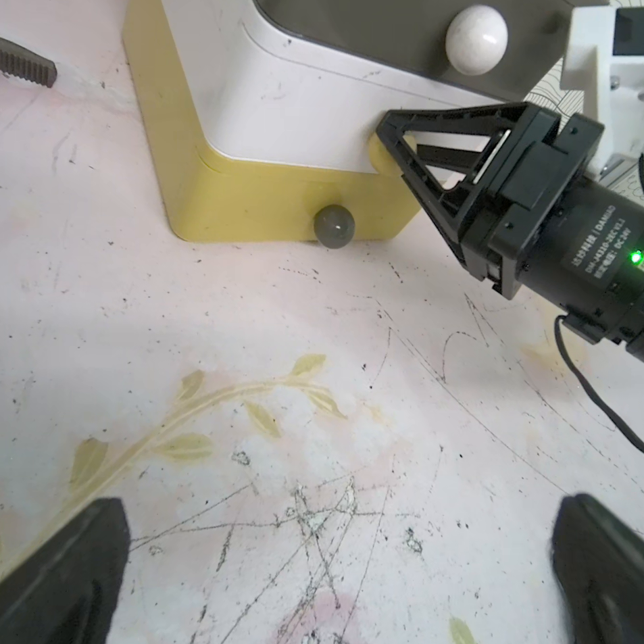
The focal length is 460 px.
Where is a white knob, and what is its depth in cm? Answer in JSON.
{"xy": [478, 29], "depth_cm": 21.0}
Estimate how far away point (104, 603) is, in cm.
8.7
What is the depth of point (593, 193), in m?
0.203
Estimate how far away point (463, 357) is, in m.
0.370
